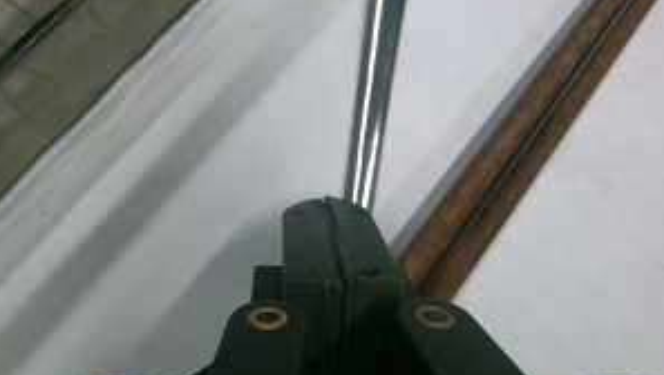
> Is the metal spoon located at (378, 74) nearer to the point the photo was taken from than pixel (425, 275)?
No.
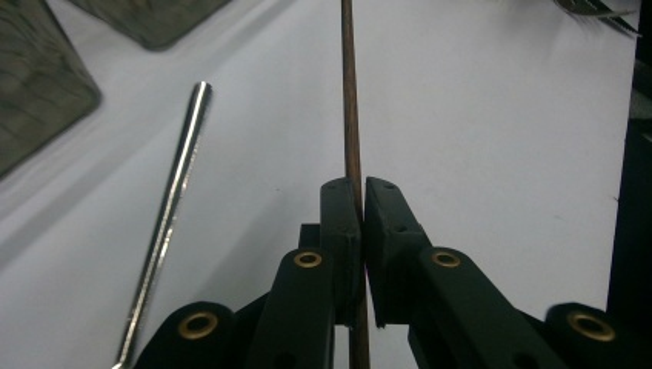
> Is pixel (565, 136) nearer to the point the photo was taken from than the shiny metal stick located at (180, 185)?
No.
